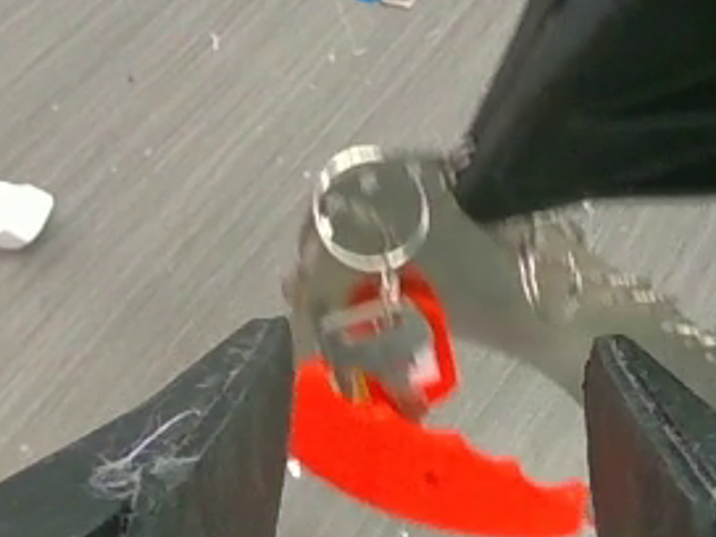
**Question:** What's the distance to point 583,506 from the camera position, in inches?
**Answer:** Approximately 10.9 inches.

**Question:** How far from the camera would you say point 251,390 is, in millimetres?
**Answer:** Approximately 119 millimetres.

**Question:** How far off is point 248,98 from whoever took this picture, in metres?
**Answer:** Approximately 0.618 metres.

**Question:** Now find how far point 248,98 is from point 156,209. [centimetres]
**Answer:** Approximately 9.0 centimetres.

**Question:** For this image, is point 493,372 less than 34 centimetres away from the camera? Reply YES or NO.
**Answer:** NO.

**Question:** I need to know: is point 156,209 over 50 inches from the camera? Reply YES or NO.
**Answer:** NO.

